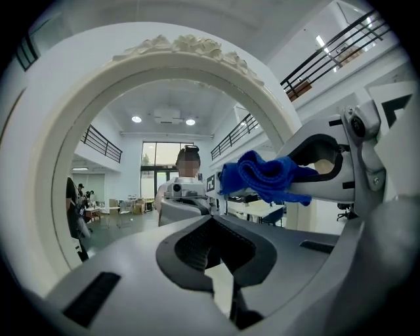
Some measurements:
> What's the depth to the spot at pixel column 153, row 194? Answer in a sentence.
The camera is separated from the spot at pixel column 153, row 194 by 5.72 meters.
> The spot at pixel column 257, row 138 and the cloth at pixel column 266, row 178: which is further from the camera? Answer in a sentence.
Ranking the spot at pixel column 257, row 138 and the cloth at pixel column 266, row 178 by depth, the farther comes out as the spot at pixel column 257, row 138.
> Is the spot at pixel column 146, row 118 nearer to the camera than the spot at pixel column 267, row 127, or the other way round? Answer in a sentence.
Checking the spot at pixel column 267, row 127 against the spot at pixel column 146, row 118, the one with less depth is the spot at pixel column 267, row 127.
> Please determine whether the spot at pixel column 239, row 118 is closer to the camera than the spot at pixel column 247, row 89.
No.
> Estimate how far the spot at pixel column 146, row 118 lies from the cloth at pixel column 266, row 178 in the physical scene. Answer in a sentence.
The estimated distance from the spot at pixel column 146, row 118 to the cloth at pixel column 266, row 178 is 6.48 meters.
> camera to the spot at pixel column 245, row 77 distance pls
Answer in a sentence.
Relative to the camera, the spot at pixel column 245, row 77 sits at a depth of 0.16 meters.
